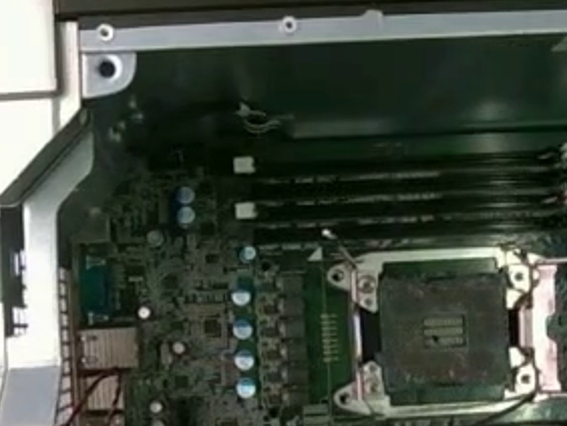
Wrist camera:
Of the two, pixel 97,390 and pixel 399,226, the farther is pixel 399,226.
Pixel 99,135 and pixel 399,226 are 0.170 m apart.
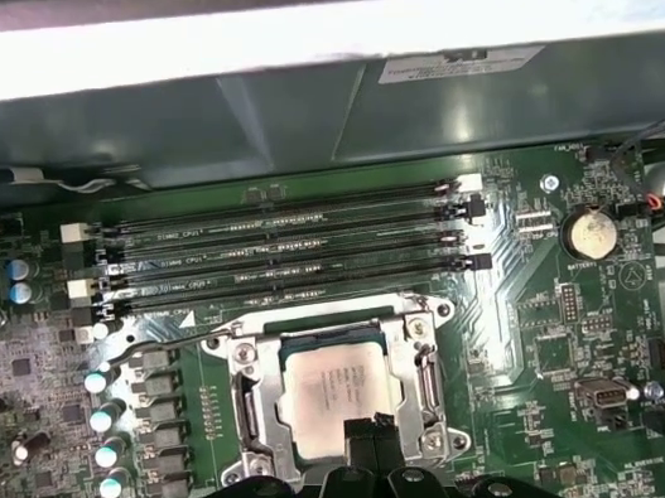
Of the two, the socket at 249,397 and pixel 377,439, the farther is the socket at 249,397.
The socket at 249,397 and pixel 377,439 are 0.073 m apart.
